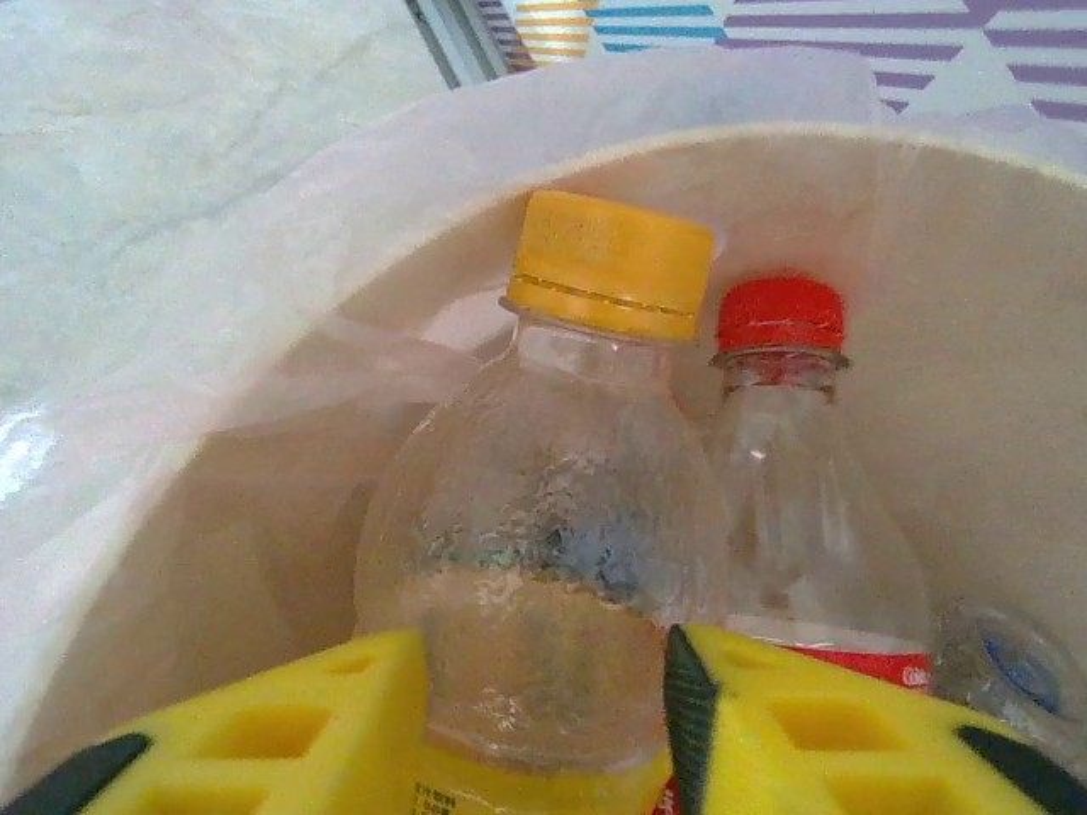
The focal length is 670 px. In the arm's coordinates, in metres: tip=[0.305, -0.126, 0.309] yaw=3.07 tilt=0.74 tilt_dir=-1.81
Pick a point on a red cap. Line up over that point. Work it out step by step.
Red cap: pixel (787, 309)
Spot straight below the gripper: (546, 661)
Gap right in the picture: about 0.062 m
Gap up in the picture: about 0.072 m
Picture right, in the arm's axes = (cos(yaw), sin(yaw)) = (cos(3.07), sin(3.07)) = (-0.997, 0.072)
Picture up, in the arm's axes = (-sin(yaw), cos(yaw)) = (-0.072, -0.997)
Move = gap right * picture right + gap up * picture up = 0.062 * (-0.997, 0.072) + 0.072 * (-0.072, -0.997) = (-0.067, -0.067) m
Goal = tip + move = (0.305, -0.126) + (-0.067, -0.067) = (0.238, -0.193) m
Distance to move = sqrt((-0.067)^2 + (-0.067)^2) = 0.095 m
Lined up before the move (within 0.02 m)? 0.095 >= 0.02, so no
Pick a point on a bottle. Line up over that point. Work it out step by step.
Bottle: pixel (540, 527)
Spot straight below the gripper: (546, 661)
Gap right in the picture: about -0.001 m
Gap up in the picture: about 0.018 m
Picture right, in the arm's axes = (cos(yaw), sin(yaw)) = (cos(3.07), sin(3.07)) = (-0.997, 0.072)
Picture up, in the arm's axes = (-sin(yaw), cos(yaw)) = (-0.072, -0.997)
Move = gap right * picture right + gap up * picture up = -0.001 * (-0.997, 0.072) + 0.018 * (-0.072, -0.997) = (0.000, -0.018) m
Goal = tip + move = (0.305, -0.126) + (0.000, -0.018) = (0.305, -0.144) m
Distance to move = sqrt(0.000^2 + (-0.018)^2) = 0.018 m
Lined up before the move (within 0.02 m)? 0.018 < 0.02, so yes
